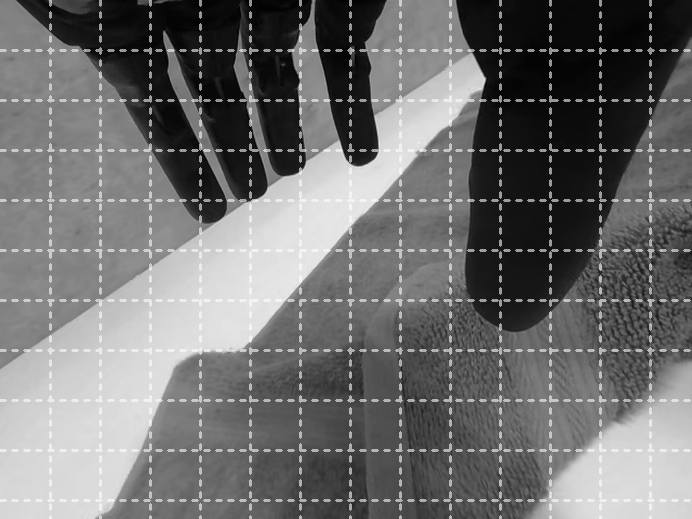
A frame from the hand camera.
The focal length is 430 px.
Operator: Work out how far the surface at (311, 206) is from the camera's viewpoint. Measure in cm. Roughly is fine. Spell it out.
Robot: Fifty-seven centimetres.
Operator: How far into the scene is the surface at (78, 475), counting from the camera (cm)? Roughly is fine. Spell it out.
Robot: Thirty-two centimetres.
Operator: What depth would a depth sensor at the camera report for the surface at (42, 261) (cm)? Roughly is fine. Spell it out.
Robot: Fifty-nine centimetres.
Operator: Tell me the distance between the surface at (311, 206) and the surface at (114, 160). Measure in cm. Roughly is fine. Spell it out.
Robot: Thirty centimetres.
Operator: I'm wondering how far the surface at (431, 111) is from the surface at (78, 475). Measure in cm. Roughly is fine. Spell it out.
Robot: Sixty-two centimetres.
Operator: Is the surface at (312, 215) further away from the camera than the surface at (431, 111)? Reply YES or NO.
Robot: NO.
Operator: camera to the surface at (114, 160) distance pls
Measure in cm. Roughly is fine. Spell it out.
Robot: Sixty-two centimetres.
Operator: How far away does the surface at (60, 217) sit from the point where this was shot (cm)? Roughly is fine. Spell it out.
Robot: Fifty-nine centimetres.
